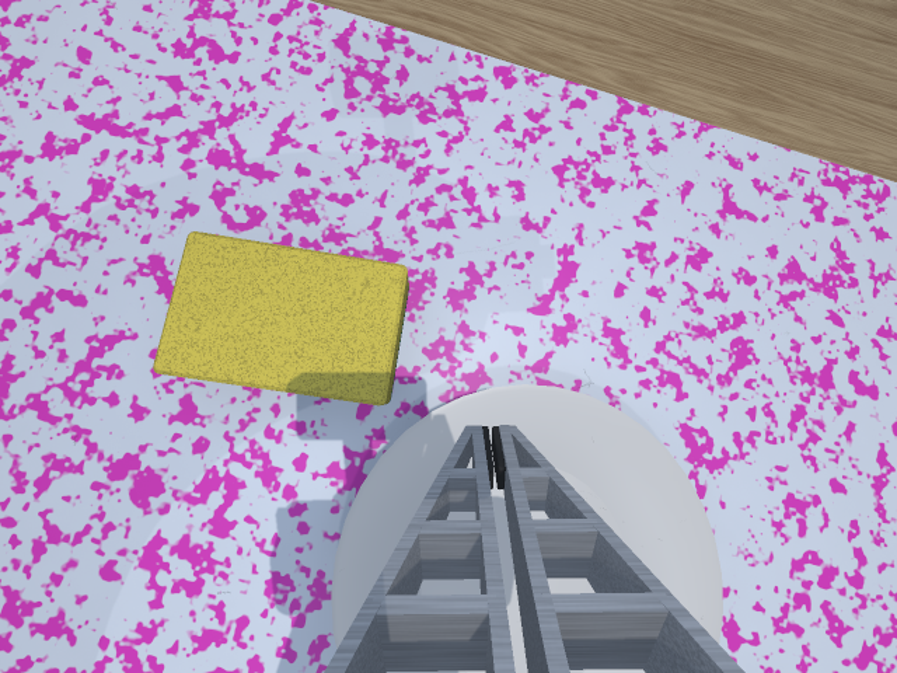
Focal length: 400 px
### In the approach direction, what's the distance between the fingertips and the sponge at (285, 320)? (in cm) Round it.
10 cm

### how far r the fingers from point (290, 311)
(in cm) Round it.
13 cm

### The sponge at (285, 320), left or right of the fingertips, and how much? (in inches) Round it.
left: 4 in

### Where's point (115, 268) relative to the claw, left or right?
left

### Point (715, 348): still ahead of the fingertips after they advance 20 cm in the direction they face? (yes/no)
no

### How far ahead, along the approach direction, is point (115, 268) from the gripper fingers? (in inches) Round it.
5 in

